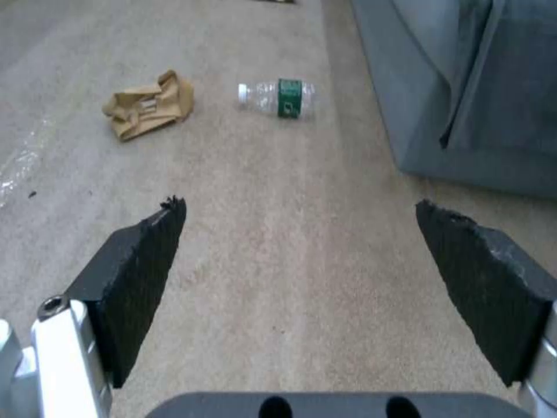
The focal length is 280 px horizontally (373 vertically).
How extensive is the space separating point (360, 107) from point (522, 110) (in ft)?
1.131

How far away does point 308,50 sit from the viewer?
2.858 feet

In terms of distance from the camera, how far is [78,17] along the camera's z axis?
80.7cm

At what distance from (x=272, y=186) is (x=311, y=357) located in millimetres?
248

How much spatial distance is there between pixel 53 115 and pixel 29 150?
0.084 meters

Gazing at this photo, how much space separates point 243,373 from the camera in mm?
352

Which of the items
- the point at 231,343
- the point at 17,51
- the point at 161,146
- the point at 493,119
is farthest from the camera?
the point at 17,51

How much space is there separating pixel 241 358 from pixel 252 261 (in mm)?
114

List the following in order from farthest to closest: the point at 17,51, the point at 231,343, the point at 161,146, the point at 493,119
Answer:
the point at 17,51, the point at 161,146, the point at 493,119, the point at 231,343

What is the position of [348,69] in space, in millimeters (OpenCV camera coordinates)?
(203, -310, 829)

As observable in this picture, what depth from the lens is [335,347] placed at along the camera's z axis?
0.381 meters

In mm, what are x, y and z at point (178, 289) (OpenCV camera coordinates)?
(-143, 86, 400)

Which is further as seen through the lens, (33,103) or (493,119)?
(33,103)

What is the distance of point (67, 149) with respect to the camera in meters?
0.521

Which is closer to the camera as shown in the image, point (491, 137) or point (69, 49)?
point (491, 137)

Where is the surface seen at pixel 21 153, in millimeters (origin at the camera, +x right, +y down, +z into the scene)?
(-463, -75, 502)

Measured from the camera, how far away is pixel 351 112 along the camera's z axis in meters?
0.703

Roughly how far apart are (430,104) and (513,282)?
48.7 cm

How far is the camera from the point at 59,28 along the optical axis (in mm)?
761

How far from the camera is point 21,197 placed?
0.451 meters

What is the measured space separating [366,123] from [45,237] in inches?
25.53

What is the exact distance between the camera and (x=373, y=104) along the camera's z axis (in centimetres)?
73.9

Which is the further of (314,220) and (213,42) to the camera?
(213,42)
